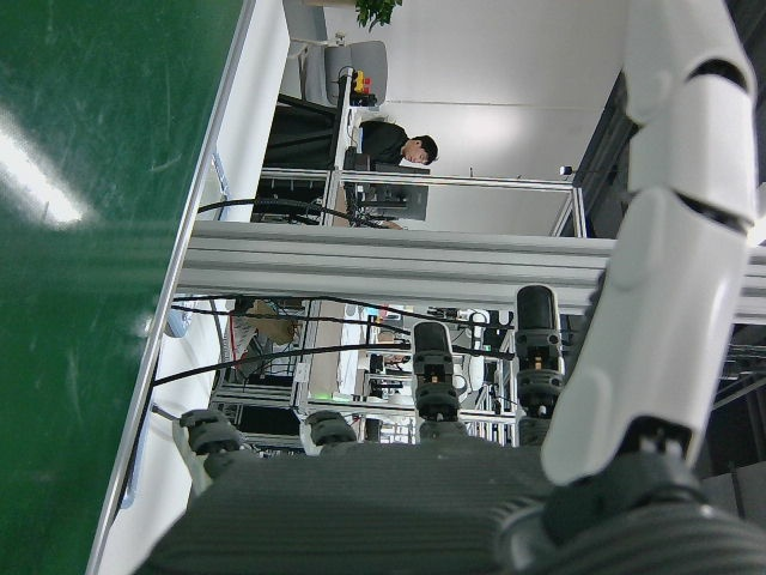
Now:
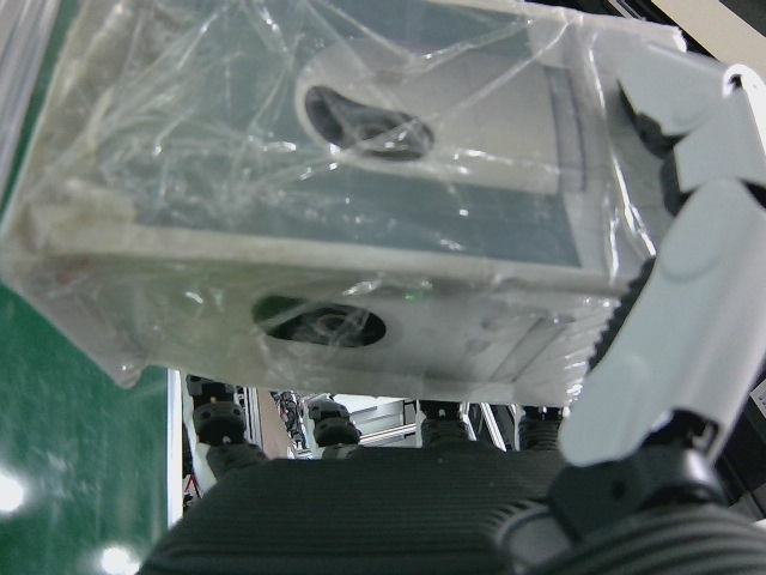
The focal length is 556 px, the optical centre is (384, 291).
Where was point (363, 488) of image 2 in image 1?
moved
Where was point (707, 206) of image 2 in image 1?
moved
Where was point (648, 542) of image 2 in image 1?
on the gripper
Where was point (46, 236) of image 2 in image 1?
out of view
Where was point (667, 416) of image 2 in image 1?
moved
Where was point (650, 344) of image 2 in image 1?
moved
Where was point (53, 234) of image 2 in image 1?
out of view
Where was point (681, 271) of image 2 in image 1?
moved
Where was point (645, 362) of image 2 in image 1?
moved
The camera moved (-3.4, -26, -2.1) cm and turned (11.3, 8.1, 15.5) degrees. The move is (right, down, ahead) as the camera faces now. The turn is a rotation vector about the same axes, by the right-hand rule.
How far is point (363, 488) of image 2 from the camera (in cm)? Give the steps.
Same point in image 1: it moved, so can't triangulate
Depth ≈ 12.8 cm
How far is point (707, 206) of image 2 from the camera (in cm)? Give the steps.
Same point in image 1: it moved, so can't triangulate
Depth ≈ 12.2 cm
